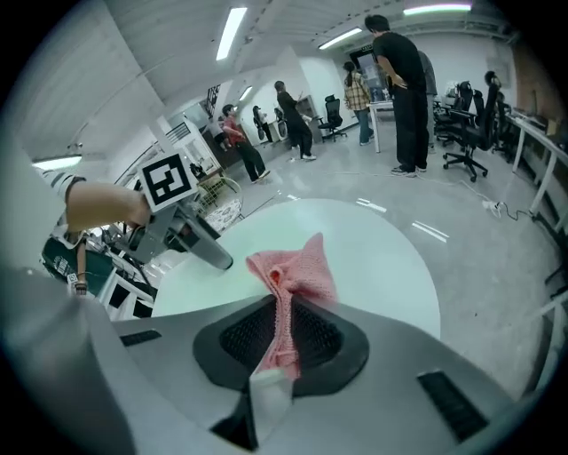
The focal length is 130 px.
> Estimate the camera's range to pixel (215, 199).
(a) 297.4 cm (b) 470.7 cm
a
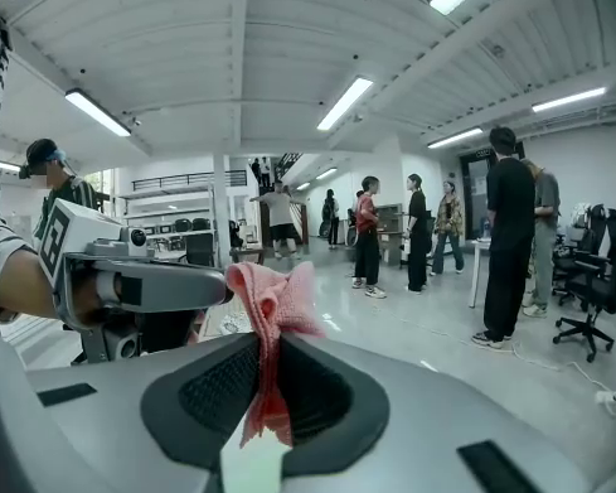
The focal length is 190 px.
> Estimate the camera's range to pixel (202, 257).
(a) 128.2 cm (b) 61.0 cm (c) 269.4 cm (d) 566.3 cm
c
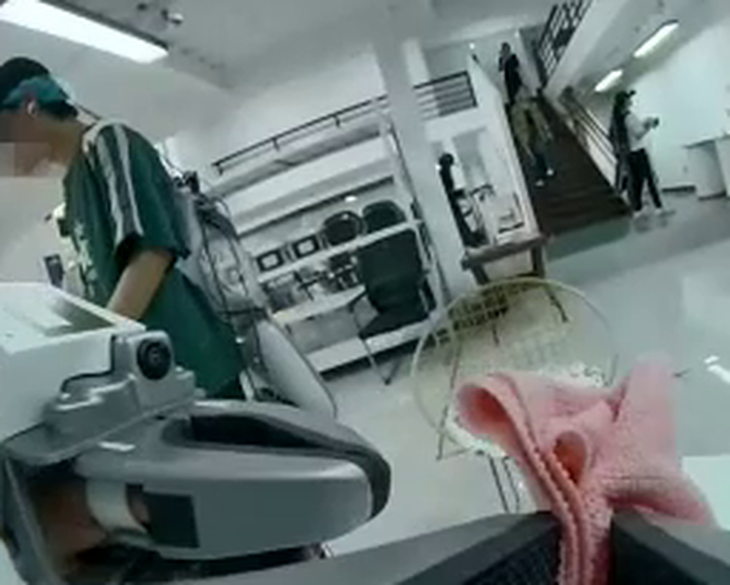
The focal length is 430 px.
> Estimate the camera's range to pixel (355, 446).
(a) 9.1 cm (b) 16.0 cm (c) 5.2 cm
b
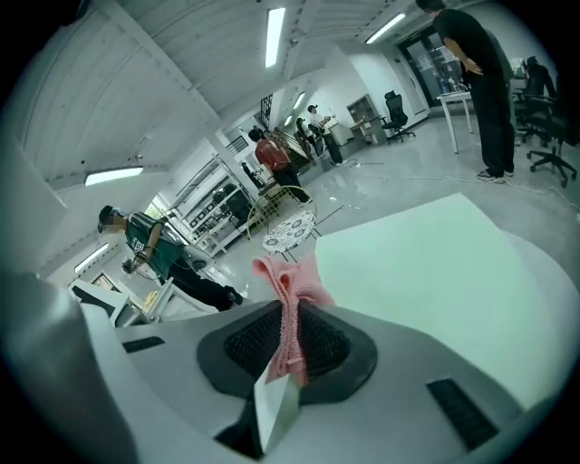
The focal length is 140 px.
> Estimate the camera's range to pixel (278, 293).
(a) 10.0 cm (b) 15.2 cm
a
